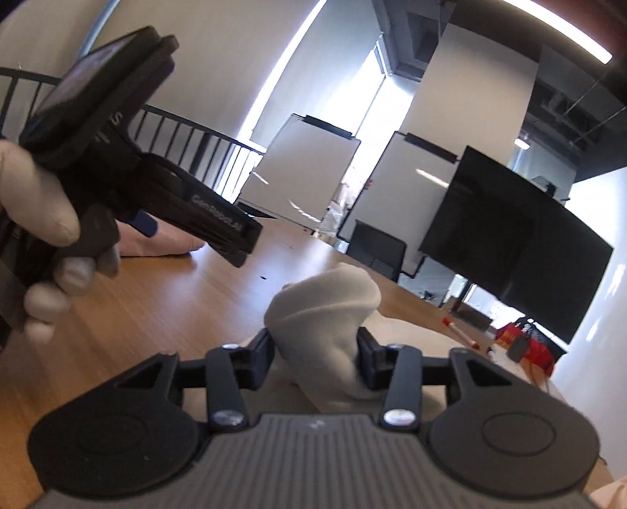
As seen in the photo, which lies farther from the camera: point [422, 177] or point [187, 53]? Tell me briefly. The farther one is point [422, 177].
Point [259, 78] to point [435, 201], how far? I need it in feet. Tell me briefly. About 4.3 feet apart.
Estimate how far from the lens point [264, 188] is. I need it in feet. Tell me briefly. Maybe 5.8 feet.
Does point [540, 98] appear closer to the camera than point [435, 201] in this picture? no
What is the true 3D distance from point [187, 53] to point [422, 177]? I need it in feet. Tell me briefly. Looks like 4.9 feet.
